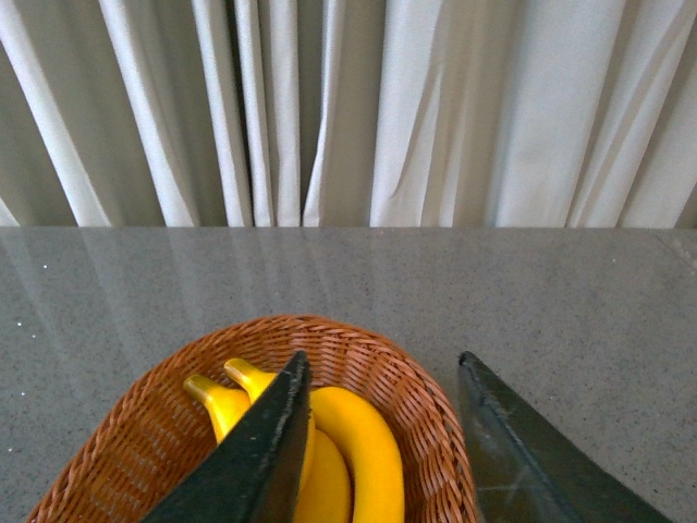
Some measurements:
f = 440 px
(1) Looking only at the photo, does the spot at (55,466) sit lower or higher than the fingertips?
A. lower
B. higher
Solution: A. lower
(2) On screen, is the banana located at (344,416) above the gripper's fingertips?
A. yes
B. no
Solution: B. no
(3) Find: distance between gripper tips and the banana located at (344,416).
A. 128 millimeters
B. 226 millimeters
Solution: B. 226 millimeters
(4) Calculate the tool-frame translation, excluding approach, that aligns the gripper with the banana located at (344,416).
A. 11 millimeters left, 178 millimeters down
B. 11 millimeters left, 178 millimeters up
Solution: A. 11 millimeters left, 178 millimeters down
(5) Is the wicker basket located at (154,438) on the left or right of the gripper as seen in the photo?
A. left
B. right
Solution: A. left
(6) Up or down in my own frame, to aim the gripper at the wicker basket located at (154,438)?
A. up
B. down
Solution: B. down
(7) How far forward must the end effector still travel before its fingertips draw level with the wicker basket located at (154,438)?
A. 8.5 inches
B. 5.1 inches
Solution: B. 5.1 inches
